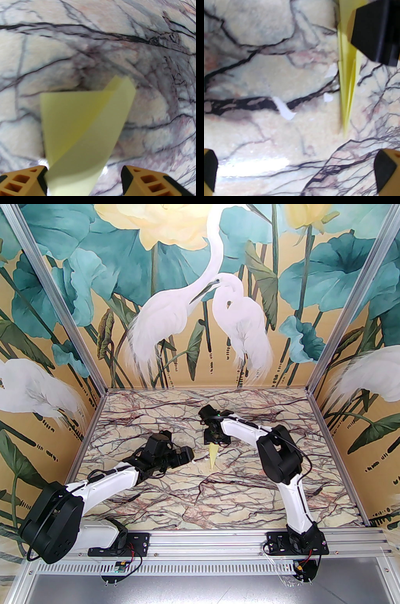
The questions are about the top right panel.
Could you work out how far sideways the hand needs to shift to line up with the paper plane located at (347, 80)? (Unit: centimeters)

7.4 centimetres to the right

distance camera the paper plane located at (347, 80)
(Unit: centimeters)

around 22.2 centimetres

